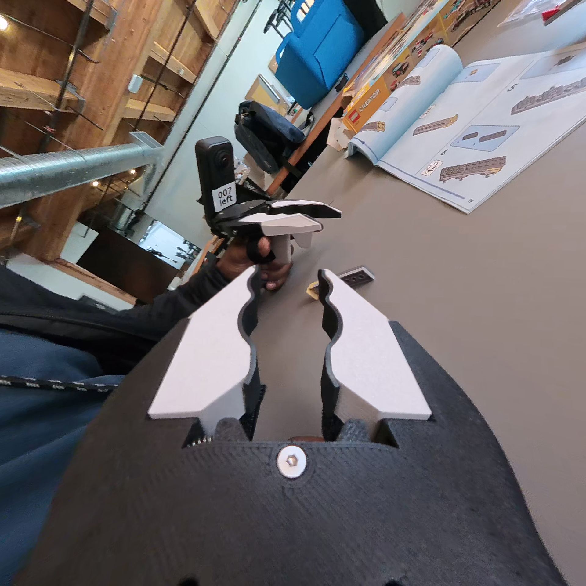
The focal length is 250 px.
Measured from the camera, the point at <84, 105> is 3.74 m away.
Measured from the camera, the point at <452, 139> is 0.23 m away.
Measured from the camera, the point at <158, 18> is 3.40 m away.
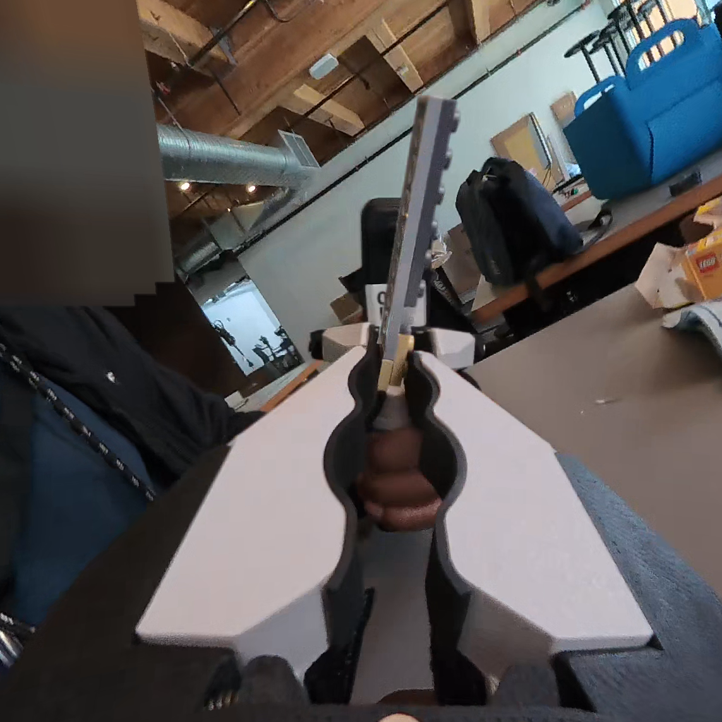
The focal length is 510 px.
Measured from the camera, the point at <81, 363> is 0.34 m away.
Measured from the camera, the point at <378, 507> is 0.29 m away.
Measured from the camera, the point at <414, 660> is 0.25 m away.
